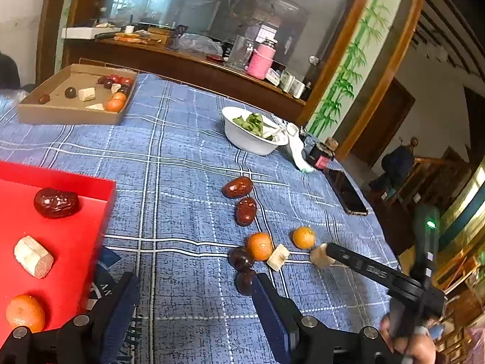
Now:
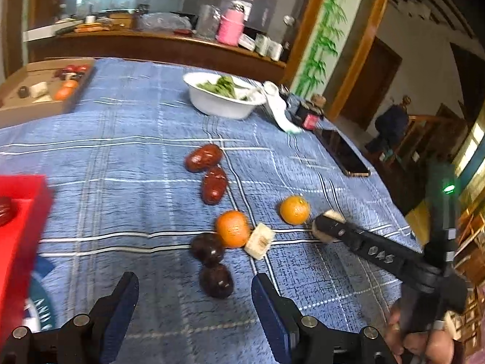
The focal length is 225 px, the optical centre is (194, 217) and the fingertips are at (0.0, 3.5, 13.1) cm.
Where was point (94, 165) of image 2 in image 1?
[149, 179]
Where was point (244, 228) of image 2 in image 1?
[269, 246]
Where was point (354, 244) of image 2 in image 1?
[357, 264]
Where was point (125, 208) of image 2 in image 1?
[178, 219]
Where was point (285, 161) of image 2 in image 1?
[298, 197]
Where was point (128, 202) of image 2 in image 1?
[180, 215]
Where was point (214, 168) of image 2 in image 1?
[246, 197]
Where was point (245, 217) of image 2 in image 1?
[269, 238]
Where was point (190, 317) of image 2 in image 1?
[227, 307]
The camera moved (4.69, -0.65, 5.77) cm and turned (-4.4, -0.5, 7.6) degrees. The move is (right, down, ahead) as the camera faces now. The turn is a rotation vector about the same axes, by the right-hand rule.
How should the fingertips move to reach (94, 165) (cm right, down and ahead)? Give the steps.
Match in image 1: (149, 179)
Lens distortion: too large to triangulate
Estimated depth ≈ 23.0 cm
Right of the camera ≈ -11.2 cm
Down from the camera ≈ -5.8 cm
From the fingertips = (right, down, depth) - fingertips = (-11.2, -5.8, 23.0) - (0.0, 3.5, 13.1) = (-11.2, -9.3, 9.9) cm
Between the fingers? no
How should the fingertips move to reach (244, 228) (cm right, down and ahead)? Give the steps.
Match in image 1: (269, 246)
Lens distortion: too large to triangulate
Estimated depth ≈ 18.3 cm
Right of the camera = (x - centre x) · depth / focal length = (244 - 194) · 18.3 / 225 = 4.1 cm
Down from the camera = (y - centre y) · depth / focal length = (228 - 217) · 18.3 / 225 = 0.9 cm
From the fingertips = (right, down, depth) - fingertips = (4.1, 0.9, 18.3) - (0.0, 3.5, 13.1) = (4.1, -2.6, 5.2) cm
Between the fingers? no
